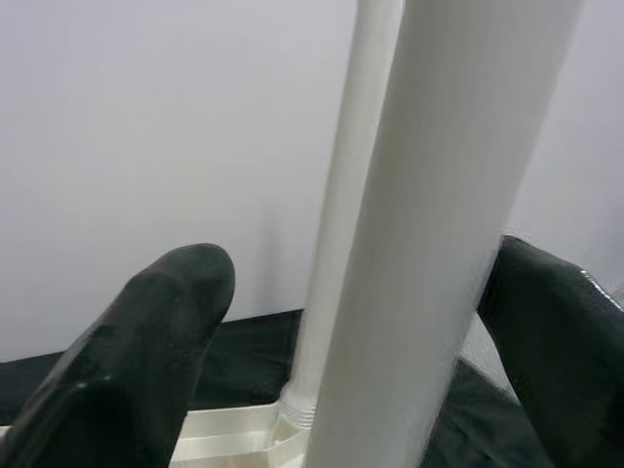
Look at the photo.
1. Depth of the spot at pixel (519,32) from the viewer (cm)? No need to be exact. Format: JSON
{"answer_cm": 6}
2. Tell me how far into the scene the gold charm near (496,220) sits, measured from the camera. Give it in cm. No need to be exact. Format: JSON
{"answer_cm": null}
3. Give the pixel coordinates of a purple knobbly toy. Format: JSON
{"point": null}
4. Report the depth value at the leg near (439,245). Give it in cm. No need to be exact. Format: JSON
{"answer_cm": 7}
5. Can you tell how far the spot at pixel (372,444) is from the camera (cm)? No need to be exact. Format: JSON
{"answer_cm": 9}
